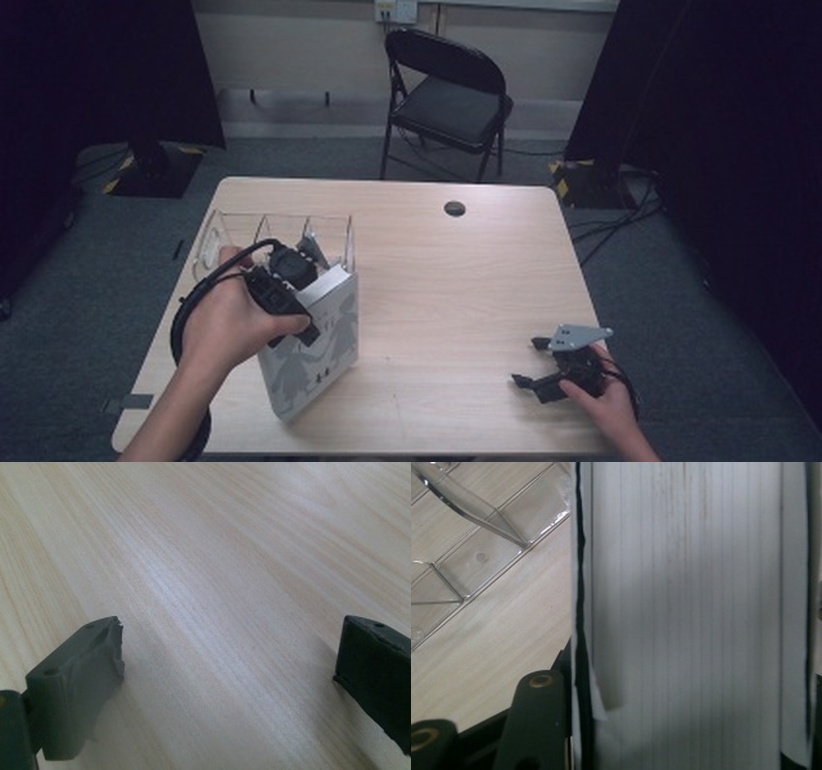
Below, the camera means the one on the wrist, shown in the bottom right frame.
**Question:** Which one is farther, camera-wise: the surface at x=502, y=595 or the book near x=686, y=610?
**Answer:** surface at x=502, y=595

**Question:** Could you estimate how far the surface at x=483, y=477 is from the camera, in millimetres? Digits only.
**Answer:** 264

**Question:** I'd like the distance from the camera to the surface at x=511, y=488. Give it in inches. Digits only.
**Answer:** 10

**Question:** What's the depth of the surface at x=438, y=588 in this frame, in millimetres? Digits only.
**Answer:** 271

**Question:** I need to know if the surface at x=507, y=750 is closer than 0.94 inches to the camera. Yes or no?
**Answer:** no

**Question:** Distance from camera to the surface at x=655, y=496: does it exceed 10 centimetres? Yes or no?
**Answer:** no

